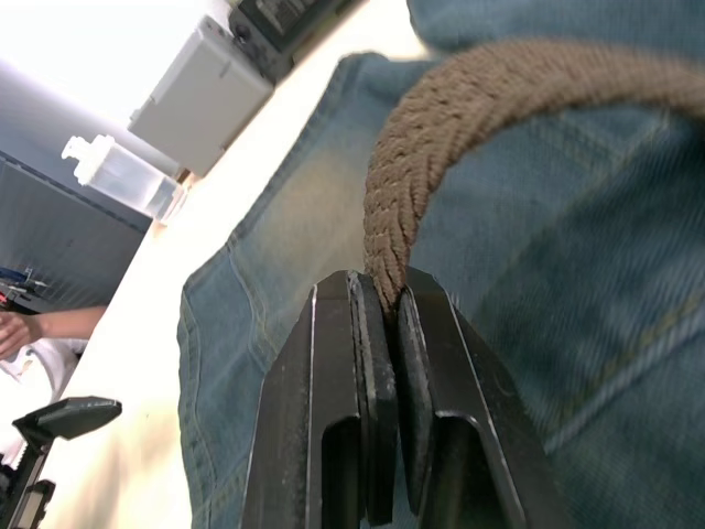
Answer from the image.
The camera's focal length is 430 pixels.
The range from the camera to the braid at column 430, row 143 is 0.073 m.
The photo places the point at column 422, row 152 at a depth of 0.074 m.
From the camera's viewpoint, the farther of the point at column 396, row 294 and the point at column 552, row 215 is the point at column 552, row 215.
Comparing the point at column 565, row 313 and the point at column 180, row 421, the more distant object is the point at column 180, row 421.
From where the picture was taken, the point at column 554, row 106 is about 0.070 m away.
